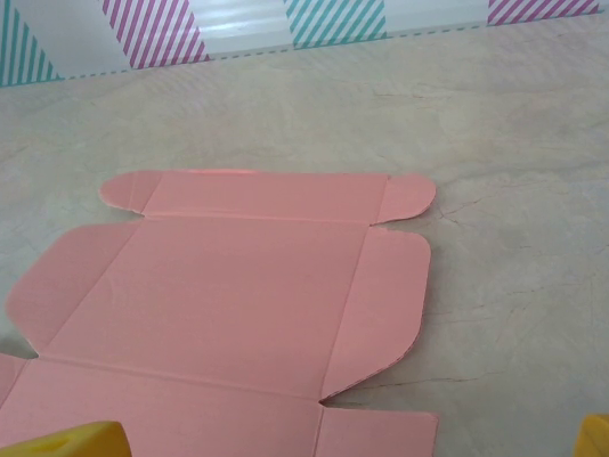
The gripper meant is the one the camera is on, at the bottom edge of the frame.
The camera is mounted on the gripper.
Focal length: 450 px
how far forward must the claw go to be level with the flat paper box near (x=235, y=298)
roughly 0.125 m

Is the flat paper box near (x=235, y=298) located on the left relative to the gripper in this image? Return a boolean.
true

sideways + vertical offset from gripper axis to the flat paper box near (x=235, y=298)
left by 0.055 m, down by 0.035 m

